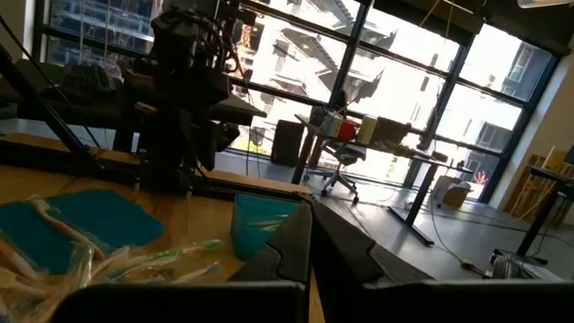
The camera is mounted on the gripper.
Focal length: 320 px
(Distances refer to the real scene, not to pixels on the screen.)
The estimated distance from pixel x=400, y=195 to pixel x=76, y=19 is 4.1 m.
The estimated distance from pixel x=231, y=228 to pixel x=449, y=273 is 2.5 m.
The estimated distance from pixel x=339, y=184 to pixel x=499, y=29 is 2.8 m.
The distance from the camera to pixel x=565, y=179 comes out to 2.6 m.
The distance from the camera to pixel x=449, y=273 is 2.5 m.
